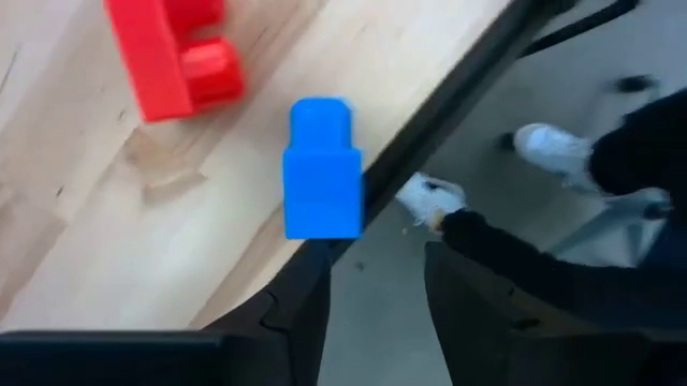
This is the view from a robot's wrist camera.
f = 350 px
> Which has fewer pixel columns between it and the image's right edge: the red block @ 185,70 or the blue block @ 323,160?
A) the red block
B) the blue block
B)
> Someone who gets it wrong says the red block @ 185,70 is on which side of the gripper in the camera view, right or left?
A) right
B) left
A)
